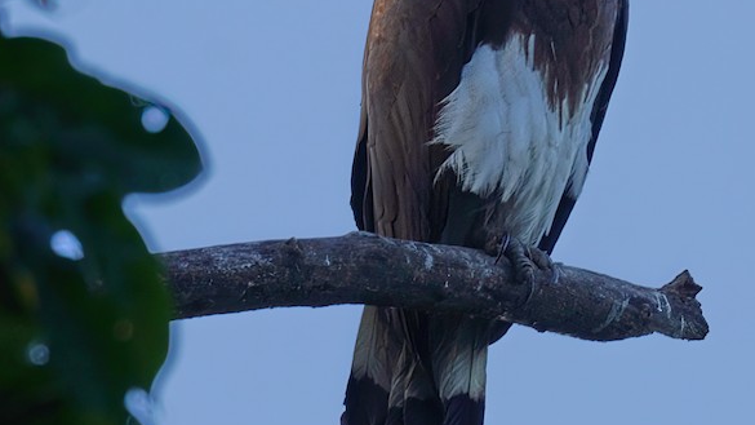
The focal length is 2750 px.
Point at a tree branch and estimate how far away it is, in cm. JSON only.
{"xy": [427, 288], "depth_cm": 209.6}
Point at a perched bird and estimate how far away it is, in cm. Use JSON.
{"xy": [483, 69], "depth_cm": 242.8}
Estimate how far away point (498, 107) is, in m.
2.414
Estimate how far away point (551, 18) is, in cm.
244.2
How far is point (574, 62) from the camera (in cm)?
245.7
